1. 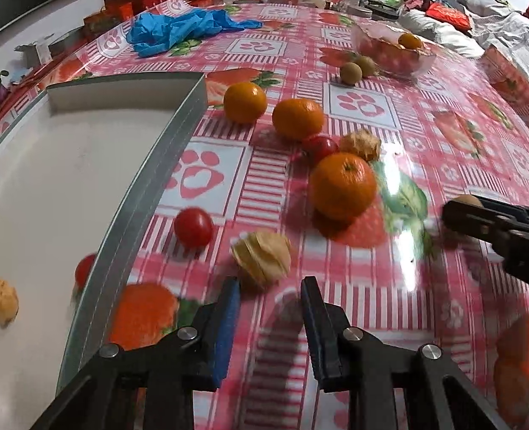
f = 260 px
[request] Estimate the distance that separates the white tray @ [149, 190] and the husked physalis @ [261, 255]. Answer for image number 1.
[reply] 7.2 cm
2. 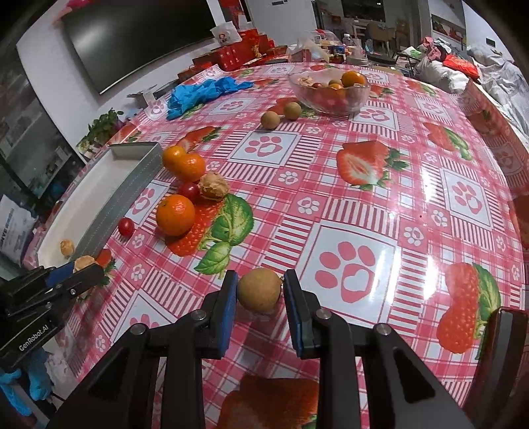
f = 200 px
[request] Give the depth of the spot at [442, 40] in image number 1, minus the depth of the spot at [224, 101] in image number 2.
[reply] 74.2 cm
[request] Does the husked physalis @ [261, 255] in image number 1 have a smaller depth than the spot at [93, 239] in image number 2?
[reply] Yes
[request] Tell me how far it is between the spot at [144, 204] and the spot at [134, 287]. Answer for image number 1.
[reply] 4.6 cm
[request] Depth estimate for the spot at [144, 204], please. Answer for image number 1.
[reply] 13.2 cm
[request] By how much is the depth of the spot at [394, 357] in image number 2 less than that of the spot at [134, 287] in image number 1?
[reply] 7.9 cm
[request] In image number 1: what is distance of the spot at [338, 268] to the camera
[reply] 13.6 cm
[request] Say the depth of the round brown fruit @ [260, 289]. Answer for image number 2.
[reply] 10.6 cm
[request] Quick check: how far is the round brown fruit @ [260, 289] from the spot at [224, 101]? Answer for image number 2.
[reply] 39.7 cm
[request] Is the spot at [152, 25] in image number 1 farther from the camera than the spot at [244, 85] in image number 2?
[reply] No
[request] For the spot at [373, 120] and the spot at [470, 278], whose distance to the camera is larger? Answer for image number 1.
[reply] The spot at [373, 120]
